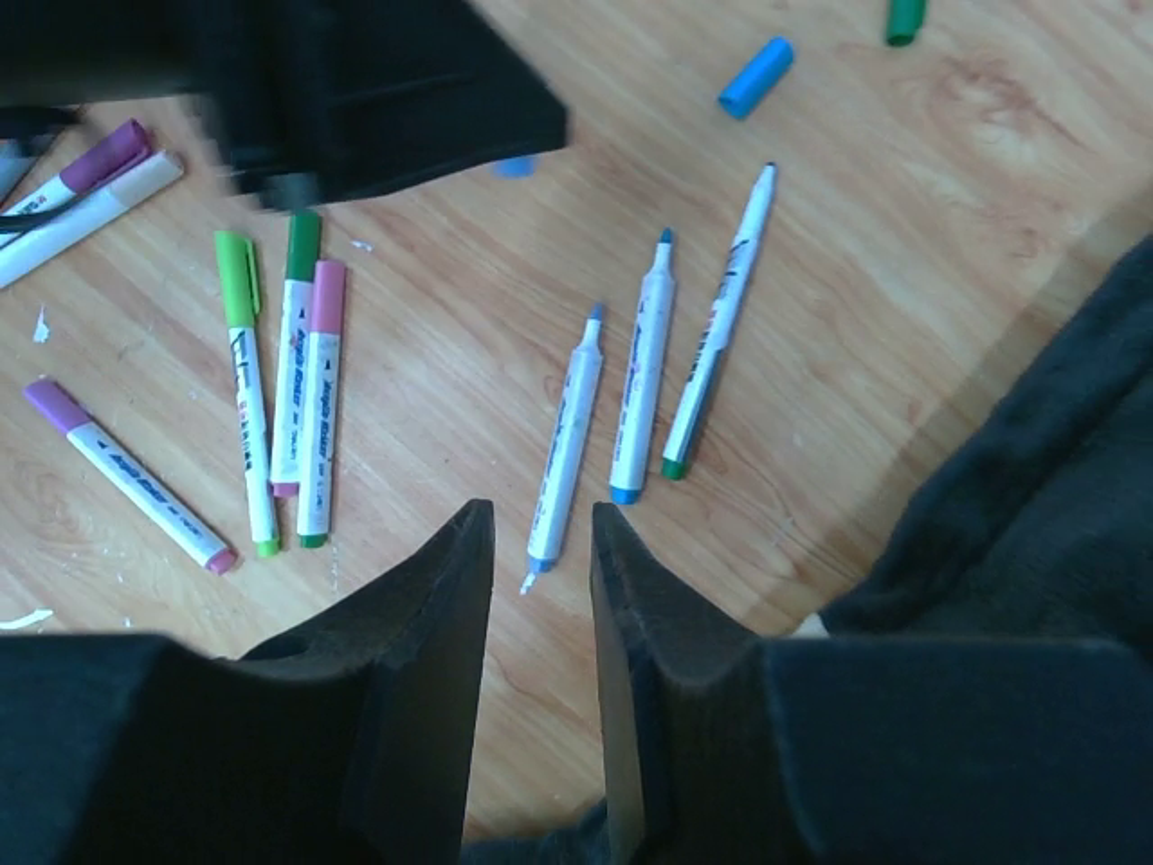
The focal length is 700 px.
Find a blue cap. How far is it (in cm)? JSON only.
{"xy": [770, 63], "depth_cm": 26.8}
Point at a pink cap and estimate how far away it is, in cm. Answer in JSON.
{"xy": [326, 316], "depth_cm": 29.5}
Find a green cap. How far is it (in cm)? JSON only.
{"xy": [235, 247], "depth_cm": 29.8}
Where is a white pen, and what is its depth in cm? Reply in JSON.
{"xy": [654, 307], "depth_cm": 27.8}
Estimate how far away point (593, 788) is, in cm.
29.9
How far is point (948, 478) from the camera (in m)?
0.242
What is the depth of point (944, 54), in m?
0.269
